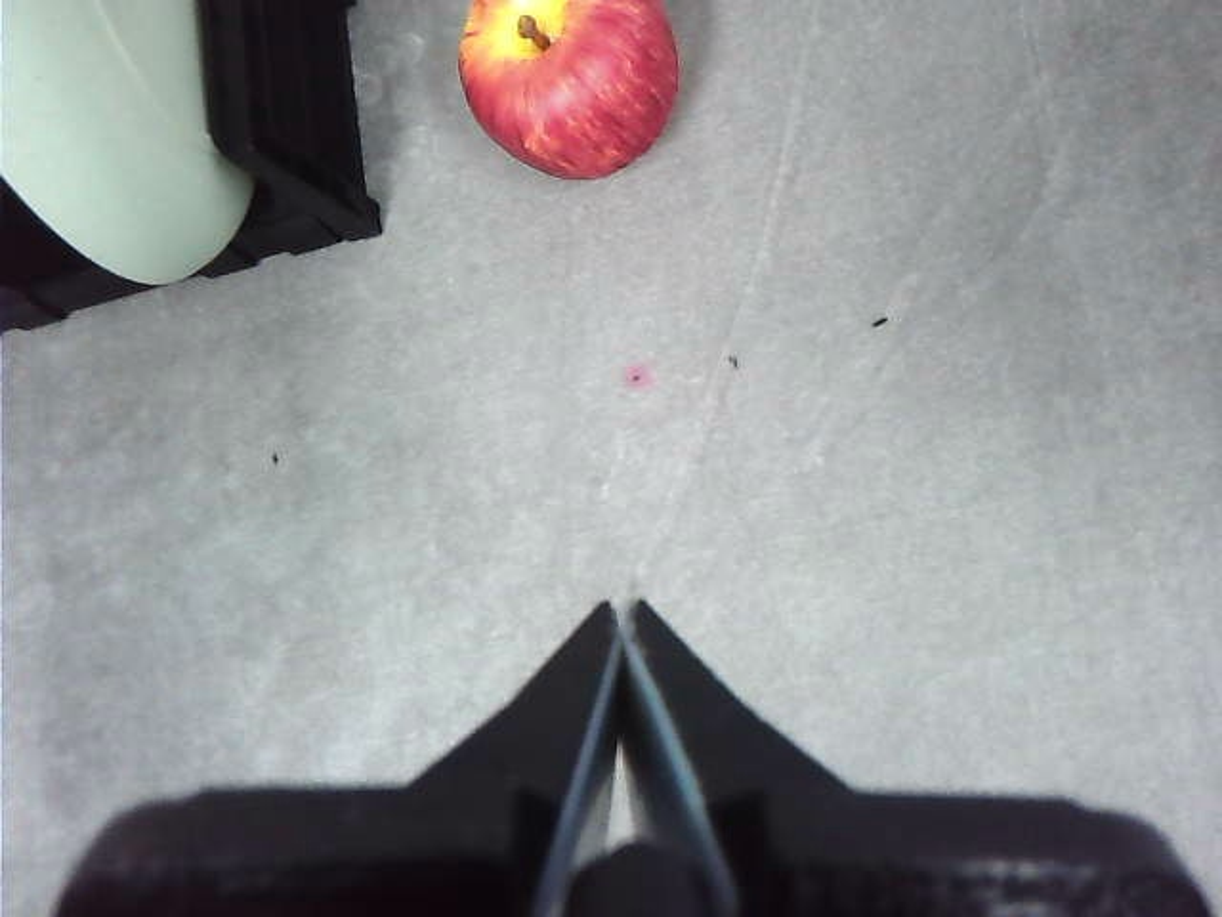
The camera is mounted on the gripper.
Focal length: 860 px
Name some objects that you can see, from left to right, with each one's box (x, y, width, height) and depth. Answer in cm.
- black plastic crate: [0, 0, 382, 332]; 31.1 cm
- pale green plate: [0, 0, 252, 285]; 23.9 cm
- red apple: [458, 0, 220, 178]; 27.5 cm

